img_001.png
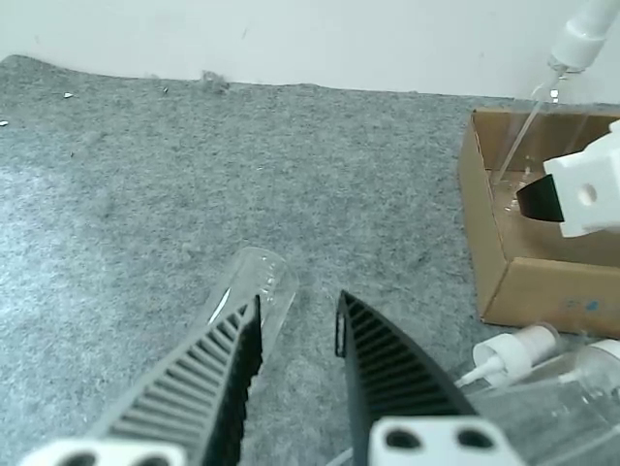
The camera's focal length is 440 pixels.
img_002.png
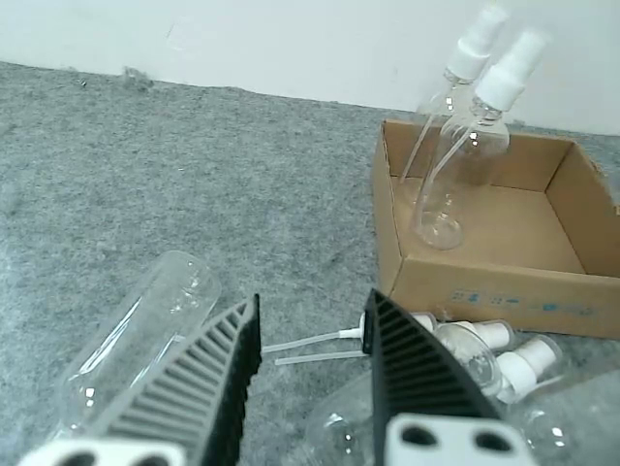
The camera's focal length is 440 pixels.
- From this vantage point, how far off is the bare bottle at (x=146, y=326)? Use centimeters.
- 22.9 cm
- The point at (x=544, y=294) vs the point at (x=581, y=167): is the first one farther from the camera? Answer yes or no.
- no
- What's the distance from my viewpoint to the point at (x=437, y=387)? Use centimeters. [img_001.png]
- 9.1 cm
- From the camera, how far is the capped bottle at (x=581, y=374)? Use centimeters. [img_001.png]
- 22.1 cm
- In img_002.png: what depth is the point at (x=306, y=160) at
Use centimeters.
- 38.3 cm
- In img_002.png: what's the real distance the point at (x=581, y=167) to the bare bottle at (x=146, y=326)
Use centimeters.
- 32.9 cm
